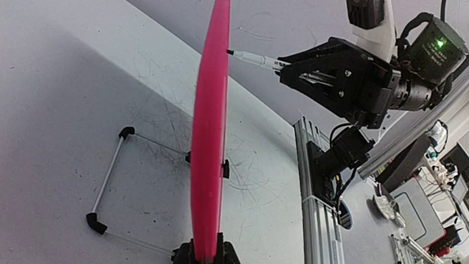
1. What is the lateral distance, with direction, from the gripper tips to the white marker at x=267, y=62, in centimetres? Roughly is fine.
right 5
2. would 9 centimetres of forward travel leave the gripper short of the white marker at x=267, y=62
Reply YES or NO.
YES
